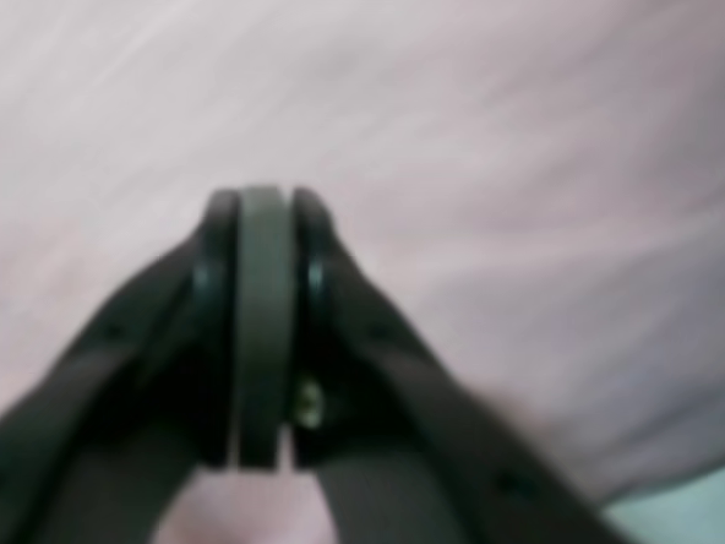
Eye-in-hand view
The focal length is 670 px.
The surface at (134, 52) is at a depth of 21.7 centimeters.
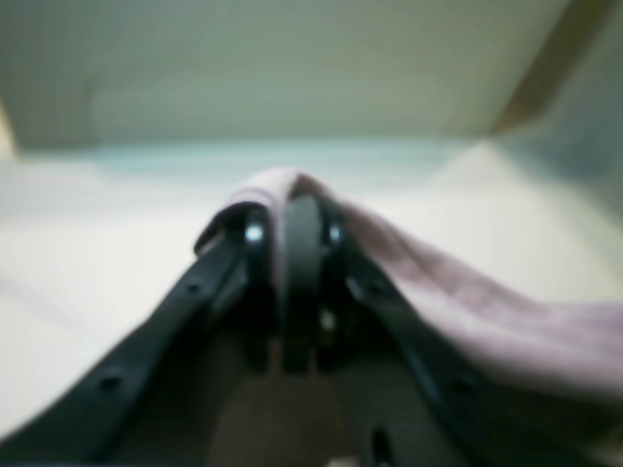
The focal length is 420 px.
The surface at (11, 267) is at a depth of 43.3 centimeters.
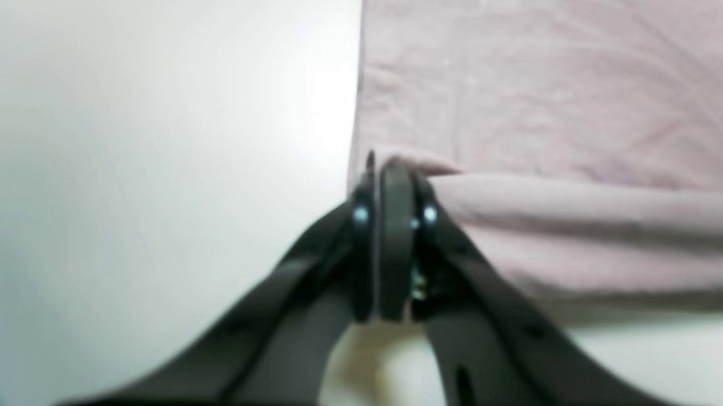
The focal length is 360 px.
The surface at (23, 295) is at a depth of 17.4 centimeters.
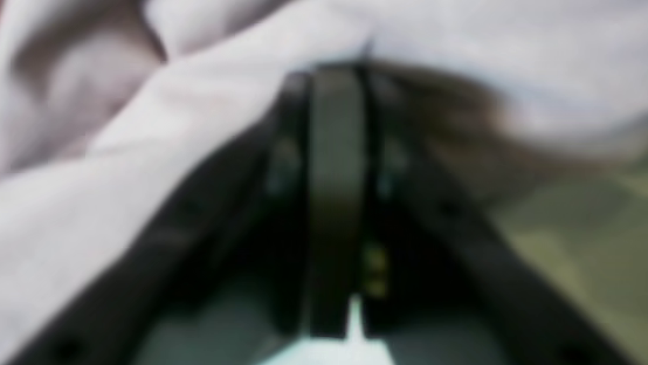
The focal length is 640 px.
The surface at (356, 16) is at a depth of 11.1 centimeters.
